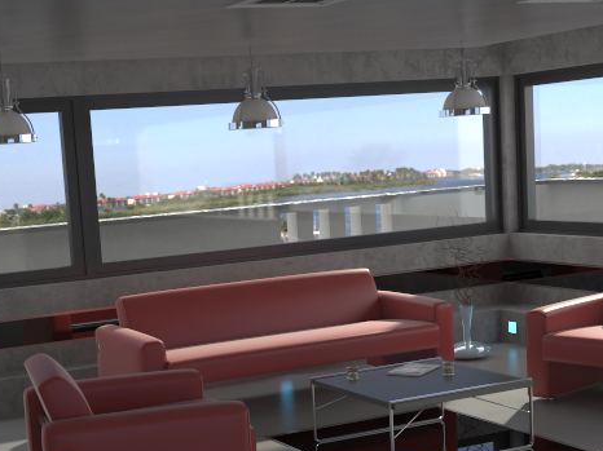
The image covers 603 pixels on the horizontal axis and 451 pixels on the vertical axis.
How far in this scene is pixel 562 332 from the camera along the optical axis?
820cm

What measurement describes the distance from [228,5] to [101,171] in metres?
3.97

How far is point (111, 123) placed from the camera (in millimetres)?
9506

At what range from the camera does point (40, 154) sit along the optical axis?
9213 millimetres

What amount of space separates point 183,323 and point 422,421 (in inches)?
79.9

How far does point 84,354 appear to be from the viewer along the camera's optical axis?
9280mm

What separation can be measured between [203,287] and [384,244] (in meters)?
2.33

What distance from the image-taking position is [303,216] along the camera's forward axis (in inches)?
409

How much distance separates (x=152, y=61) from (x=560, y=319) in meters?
3.85

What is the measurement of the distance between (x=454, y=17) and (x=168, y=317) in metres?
3.13

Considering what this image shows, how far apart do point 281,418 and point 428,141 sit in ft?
12.4

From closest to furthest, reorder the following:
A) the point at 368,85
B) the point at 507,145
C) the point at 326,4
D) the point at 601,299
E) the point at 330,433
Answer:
the point at 326,4 < the point at 330,433 < the point at 601,299 < the point at 368,85 < the point at 507,145

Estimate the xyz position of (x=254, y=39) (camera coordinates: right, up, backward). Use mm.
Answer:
(-315, 1210, -7617)

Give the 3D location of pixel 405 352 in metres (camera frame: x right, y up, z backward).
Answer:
(0.79, -0.96, -8.76)

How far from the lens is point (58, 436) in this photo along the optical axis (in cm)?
540

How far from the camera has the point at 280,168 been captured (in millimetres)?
10275

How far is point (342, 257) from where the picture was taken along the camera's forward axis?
34.2 feet

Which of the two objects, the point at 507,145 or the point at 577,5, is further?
the point at 507,145

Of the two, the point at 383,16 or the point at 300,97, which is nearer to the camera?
the point at 383,16

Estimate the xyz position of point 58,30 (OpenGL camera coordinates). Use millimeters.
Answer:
(-1314, 1057, -6220)

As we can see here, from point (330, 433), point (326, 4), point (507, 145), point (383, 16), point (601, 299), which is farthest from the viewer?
point (507, 145)

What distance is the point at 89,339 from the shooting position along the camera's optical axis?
9.30 m
